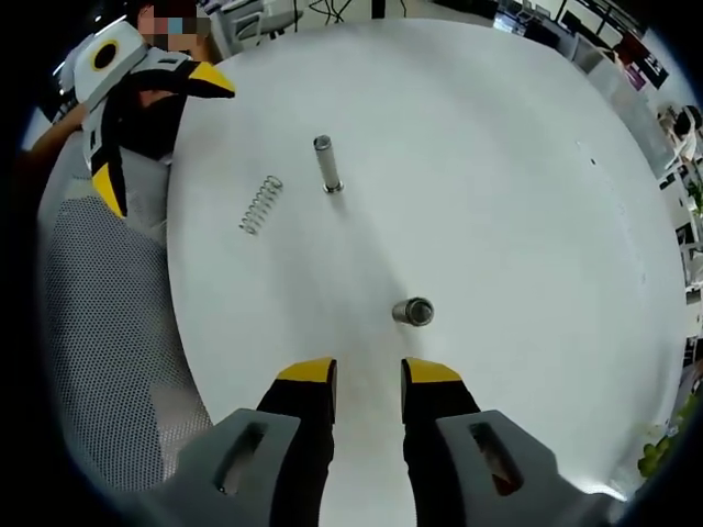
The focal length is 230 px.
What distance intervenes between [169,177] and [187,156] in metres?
0.035

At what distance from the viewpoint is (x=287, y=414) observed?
0.205 ft

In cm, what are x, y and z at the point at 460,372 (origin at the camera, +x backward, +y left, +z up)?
(-15.1, -7.5, -8.7)

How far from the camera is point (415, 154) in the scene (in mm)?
199

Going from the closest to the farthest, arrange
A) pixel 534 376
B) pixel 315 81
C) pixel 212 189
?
pixel 534 376
pixel 212 189
pixel 315 81

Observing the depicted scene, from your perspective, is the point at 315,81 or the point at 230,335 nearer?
the point at 230,335

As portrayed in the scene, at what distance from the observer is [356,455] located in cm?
13.5

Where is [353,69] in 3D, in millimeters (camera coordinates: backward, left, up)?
(-241, 11, 257)

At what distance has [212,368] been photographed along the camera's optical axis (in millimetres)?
154

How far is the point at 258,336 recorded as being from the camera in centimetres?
16.1

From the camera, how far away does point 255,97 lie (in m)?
0.234

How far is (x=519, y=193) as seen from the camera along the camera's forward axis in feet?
0.617

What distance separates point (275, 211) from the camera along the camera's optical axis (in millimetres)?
187

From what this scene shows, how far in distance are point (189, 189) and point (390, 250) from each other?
8.85 inches

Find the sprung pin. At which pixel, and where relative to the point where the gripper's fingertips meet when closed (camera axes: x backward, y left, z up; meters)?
(412, 312), offset (0.008, -0.022, 0.034)

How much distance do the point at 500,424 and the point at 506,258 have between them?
6.22 inches

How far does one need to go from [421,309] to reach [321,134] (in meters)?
0.190

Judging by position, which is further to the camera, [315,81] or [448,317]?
[315,81]
